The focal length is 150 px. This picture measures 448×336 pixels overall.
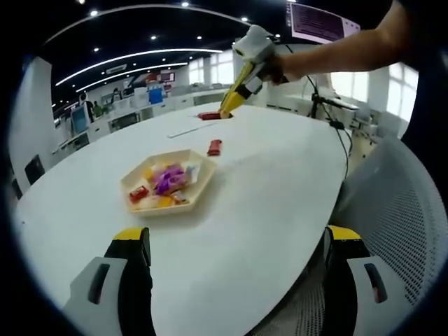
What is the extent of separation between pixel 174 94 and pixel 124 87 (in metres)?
3.69

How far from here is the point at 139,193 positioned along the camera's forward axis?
250 mm

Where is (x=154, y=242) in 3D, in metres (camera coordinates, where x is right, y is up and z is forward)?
(-0.122, -0.117, 0.181)

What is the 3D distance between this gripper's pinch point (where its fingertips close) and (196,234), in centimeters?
10.7

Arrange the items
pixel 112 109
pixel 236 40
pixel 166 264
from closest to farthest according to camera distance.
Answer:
pixel 166 264 → pixel 112 109 → pixel 236 40

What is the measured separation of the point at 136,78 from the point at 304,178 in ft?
24.38

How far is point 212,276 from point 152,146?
1.638ft

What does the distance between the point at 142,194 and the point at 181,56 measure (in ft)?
23.36

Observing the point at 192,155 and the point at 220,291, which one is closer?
the point at 220,291

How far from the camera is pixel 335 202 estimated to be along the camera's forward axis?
0.794 ft

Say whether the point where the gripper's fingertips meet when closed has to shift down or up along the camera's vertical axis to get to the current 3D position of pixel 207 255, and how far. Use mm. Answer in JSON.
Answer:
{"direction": "down", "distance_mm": 70}

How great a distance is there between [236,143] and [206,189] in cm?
23.3

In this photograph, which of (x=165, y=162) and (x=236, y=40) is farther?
(x=236, y=40)

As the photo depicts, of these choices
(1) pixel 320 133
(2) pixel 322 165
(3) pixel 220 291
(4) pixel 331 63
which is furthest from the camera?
(1) pixel 320 133

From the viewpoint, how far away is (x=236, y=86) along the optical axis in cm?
28.0

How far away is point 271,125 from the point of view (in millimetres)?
647

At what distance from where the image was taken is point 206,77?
544.7 cm

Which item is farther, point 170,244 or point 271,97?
point 271,97

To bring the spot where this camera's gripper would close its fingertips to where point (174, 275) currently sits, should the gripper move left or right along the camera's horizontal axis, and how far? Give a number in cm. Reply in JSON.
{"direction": "left", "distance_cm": 7.5}

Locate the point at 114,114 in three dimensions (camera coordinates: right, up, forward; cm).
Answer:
(-183.1, 80.9, 162.9)

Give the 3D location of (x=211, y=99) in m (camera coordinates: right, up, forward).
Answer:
(-0.521, 1.564, 3.140)

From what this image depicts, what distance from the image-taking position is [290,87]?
3990mm

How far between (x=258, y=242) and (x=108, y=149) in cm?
73.9

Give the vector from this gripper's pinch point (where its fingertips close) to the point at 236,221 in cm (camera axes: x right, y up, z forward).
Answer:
(0.7, -3.7, 10.0)

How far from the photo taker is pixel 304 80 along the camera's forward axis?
353.2cm

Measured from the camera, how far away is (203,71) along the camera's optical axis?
535.5 centimetres

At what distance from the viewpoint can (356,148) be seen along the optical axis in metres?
2.08
